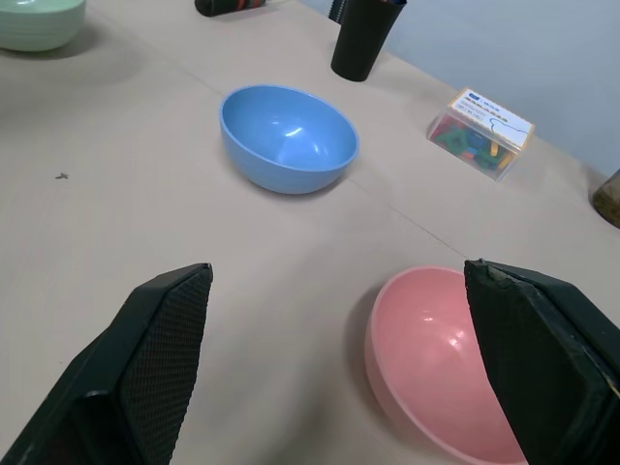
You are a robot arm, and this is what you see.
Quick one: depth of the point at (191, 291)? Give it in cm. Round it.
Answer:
Around 9 centimetres.
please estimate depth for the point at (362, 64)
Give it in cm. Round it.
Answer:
Approximately 55 centimetres.
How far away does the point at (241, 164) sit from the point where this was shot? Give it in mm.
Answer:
331 millimetres, roughly.
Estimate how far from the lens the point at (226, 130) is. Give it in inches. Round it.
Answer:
Depth: 12 inches.
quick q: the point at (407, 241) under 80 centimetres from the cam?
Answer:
Yep
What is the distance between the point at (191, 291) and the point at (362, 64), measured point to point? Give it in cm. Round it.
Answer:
Roughly 54 centimetres in a straight line.
